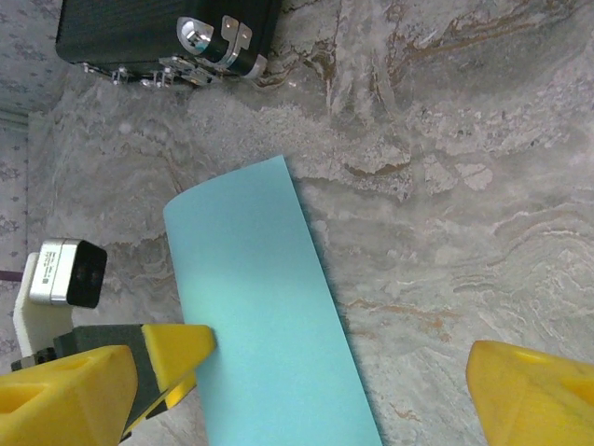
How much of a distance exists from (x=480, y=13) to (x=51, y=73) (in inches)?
29.62

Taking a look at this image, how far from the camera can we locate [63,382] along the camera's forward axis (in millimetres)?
72

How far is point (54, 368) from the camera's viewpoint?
0.257ft

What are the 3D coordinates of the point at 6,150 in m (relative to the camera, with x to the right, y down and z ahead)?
(-0.598, -0.149, 0.744)

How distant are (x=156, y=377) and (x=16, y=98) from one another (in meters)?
0.81

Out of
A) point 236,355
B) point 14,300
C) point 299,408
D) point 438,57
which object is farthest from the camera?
point 14,300

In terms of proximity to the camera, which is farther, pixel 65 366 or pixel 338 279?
pixel 338 279

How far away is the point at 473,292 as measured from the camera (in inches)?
6.34

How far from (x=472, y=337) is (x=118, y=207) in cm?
39.2

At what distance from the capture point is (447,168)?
6.80 inches

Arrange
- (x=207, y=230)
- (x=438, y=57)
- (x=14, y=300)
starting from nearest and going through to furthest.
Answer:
1. (x=438, y=57)
2. (x=207, y=230)
3. (x=14, y=300)

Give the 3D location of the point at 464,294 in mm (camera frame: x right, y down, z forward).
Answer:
(76, 32, 163)

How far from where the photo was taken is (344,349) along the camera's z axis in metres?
0.20

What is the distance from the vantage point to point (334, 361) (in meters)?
0.20

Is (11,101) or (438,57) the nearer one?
(438,57)

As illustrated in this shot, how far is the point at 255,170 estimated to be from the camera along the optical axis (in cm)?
25.0

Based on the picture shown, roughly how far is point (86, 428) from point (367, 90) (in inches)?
7.66

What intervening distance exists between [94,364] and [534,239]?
159 millimetres

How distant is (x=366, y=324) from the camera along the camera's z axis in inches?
7.70

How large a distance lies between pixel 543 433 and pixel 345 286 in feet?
0.46

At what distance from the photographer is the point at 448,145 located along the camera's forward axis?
173 mm

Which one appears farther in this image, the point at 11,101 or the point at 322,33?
the point at 11,101

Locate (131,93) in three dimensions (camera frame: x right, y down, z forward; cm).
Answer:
(-19.3, -15.0, 42.0)
